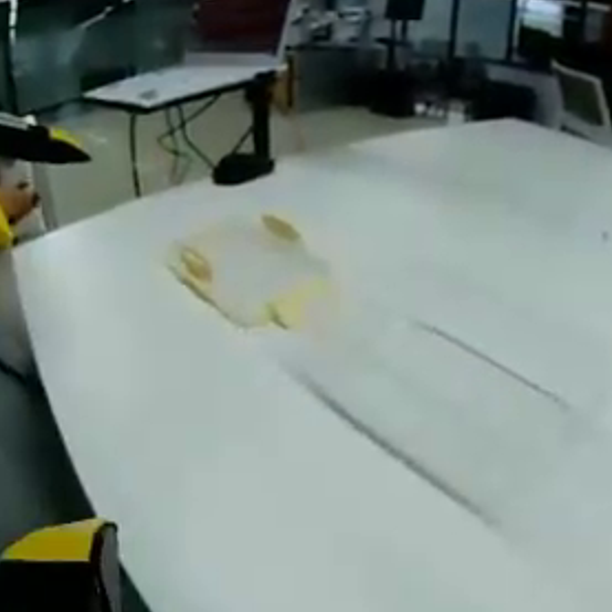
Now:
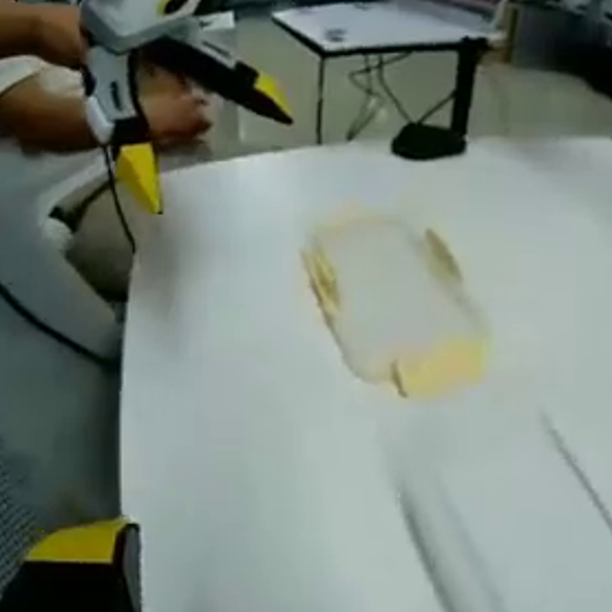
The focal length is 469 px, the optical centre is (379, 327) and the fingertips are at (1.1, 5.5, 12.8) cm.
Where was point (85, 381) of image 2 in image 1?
[14, 403]
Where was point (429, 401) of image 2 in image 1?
[308, 326]
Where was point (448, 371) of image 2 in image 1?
[315, 303]
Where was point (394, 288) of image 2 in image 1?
[249, 263]
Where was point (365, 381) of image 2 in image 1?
[249, 327]
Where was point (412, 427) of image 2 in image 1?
[300, 346]
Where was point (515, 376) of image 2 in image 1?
[370, 293]
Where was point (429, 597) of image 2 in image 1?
[376, 452]
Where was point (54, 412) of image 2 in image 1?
out of view
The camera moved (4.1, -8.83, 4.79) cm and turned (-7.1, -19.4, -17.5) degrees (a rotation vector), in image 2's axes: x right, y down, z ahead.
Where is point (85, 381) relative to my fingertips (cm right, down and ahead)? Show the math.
Match in image 1: (14, 403)
Lens distortion: too large to triangulate
Depth by eye ≈ 27.7 cm
Right of the camera ≈ -20.5 cm
Down from the camera ≈ 3.7 cm
Offset = (right, down, depth) - fingertips = (-20.5, 3.7, 27.7) - (1.1, 5.5, 12.8) = (-21.6, -1.8, 14.9) cm
If I closed now, would that point be between the fingertips? no
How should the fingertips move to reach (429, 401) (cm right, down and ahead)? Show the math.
Match in image 1: (308, 326)
Lens distortion: small
Without the rotation = (308, 326) rotated by (7.1, 19.4, 17.5) degrees = (479, 271)
Disparity in y = 271 - 401 = -130 px
Pixels from centre = 271 - 327 = -56 px
Depth = (focal length * move down - pixels from centre * move ahead) / disparity = (469 * (-8.83) - (-56) * 4.79) / (-130) = (-4141.27 - (-268.24)) / (-130) = -3873.03 / (-130) = 29.8 cm
Right of the camera = (x - centre x) * depth / focal length = (429 - 379) * 29.8 / 469 = 3.2 cm
Down from the camera = (y - centre y) * depth / focal length = (401 - 327) * 29.8 / 469 = 4.7 cm
Offset = (right, down, depth) - fingertips = (3.2, 4.7, 29.8) - (1.1, 5.5, 12.8) = (2.1, -0.8, 17.0) cm
If I closed now, would that point be between the fingertips? no
